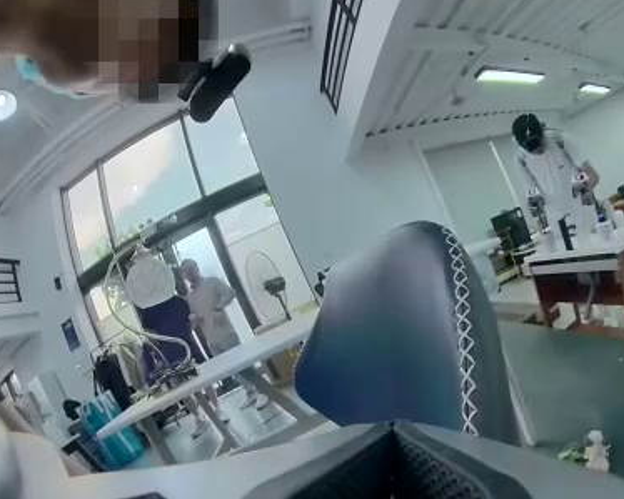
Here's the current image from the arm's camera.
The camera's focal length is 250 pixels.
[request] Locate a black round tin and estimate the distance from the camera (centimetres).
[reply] No black round tin in view, so I can't say.
